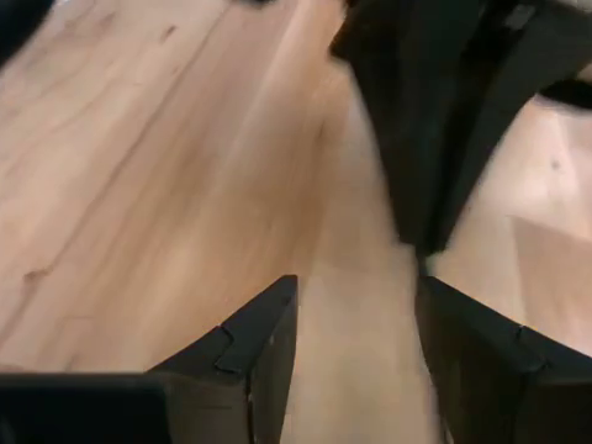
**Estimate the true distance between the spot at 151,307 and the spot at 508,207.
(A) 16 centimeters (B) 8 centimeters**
A

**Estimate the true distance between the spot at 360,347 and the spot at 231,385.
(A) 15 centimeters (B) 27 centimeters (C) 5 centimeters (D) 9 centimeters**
D

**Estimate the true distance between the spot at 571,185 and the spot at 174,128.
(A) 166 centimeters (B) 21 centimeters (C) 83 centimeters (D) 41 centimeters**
B

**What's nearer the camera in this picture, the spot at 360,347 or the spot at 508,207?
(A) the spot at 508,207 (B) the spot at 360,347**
B

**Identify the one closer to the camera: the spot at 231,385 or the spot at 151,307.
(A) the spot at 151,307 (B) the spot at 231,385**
B

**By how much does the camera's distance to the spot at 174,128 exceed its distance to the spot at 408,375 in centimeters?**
4 centimeters.

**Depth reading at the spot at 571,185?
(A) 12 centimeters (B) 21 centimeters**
B

